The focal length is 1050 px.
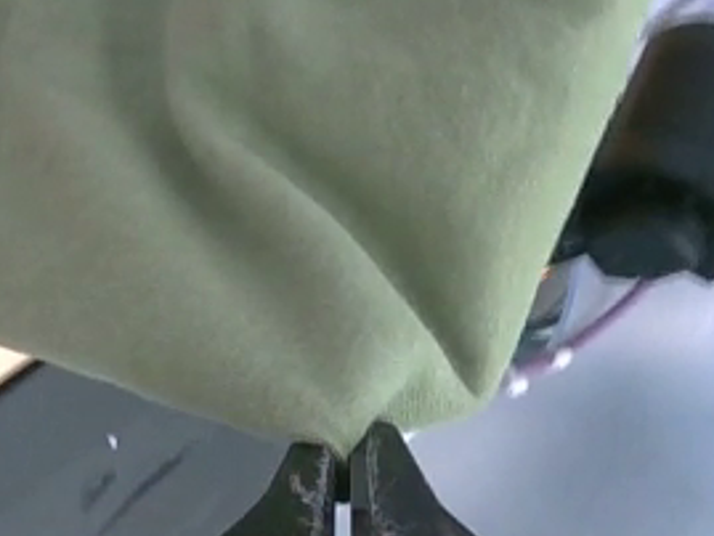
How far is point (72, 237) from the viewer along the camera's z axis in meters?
0.191

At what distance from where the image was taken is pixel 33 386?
32.6 cm

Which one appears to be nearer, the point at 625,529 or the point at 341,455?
the point at 341,455

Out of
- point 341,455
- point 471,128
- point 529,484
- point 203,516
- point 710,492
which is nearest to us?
point 341,455

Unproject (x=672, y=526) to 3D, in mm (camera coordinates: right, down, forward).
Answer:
(195, 160, 635)

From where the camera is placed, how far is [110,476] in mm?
347

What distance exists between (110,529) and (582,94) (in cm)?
23.6

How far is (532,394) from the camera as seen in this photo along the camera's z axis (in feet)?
1.693

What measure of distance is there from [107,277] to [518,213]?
0.072 metres

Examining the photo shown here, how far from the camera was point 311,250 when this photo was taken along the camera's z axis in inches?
6.65

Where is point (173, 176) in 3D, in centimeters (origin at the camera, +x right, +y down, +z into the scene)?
(-3.3, -1.6, 18.7)

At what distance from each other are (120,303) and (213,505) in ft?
0.703

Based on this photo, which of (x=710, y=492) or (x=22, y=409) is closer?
(x=22, y=409)

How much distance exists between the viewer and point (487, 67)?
18.4cm

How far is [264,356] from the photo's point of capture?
6.25 inches

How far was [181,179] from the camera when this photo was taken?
186 millimetres

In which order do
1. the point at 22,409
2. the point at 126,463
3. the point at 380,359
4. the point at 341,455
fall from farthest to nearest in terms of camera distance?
the point at 126,463, the point at 22,409, the point at 380,359, the point at 341,455

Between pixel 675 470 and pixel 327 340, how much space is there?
525mm

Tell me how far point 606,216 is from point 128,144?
0.715 ft

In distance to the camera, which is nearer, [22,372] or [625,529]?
[22,372]

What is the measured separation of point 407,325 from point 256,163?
0.132 ft

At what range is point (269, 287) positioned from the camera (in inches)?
6.57

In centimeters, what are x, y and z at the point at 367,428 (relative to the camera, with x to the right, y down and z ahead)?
(0.1, 2.1, 13.8)
